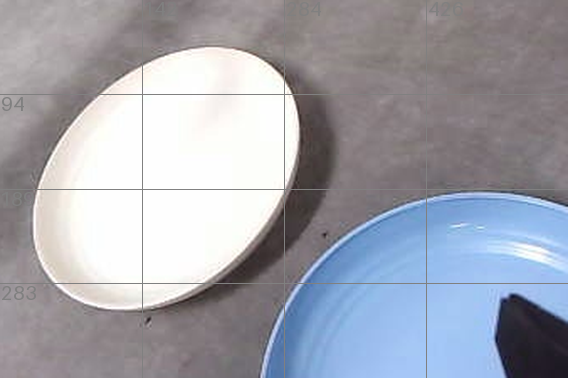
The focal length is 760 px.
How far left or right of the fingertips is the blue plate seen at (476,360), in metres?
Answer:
0.122 m to the right to line up with the blue plate seen at (476,360).
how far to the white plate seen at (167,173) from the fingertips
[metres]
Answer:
Around 0.400 m, I'd say.
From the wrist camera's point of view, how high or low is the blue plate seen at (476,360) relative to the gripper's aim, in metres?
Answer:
You need 0.156 m down.
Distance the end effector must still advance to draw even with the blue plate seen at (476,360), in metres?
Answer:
About 0.193 m, forward only.
